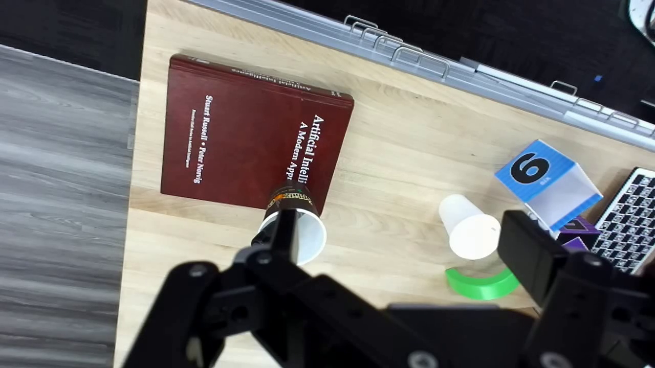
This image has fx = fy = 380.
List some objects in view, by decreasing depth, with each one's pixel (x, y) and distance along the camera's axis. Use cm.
white black keyboard: [626, 239], 73.6 cm
green curved block: [502, 284], 71.3 cm
purple cube: [579, 228], 69.0 cm
blue number cube: [551, 185], 57.8 cm
white paper cup: [474, 234], 57.6 cm
dark red book: [233, 136], 51.8 cm

